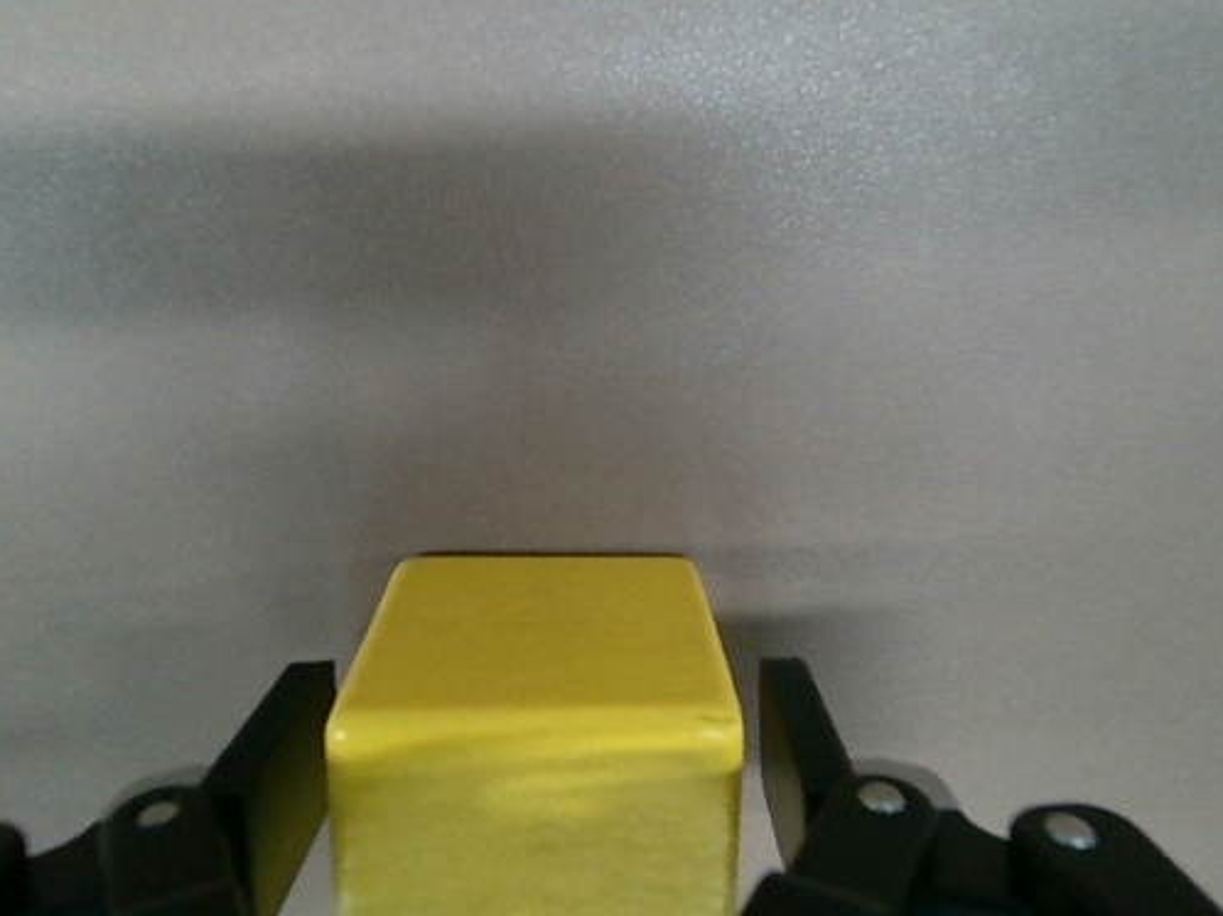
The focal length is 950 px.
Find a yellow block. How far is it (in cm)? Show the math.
Location: (536, 728)
Endpoints: (327, 745), (740, 745)
Span in the image = 740 − 327 = 413 px
Actual span ≈ 5.0 cm
Depth = focal length × actual span / span in the image = 950 × 5.0 / 413 = 11.5 cm
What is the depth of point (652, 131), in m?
0.143
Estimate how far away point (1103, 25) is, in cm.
14.2
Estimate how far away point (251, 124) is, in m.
0.141
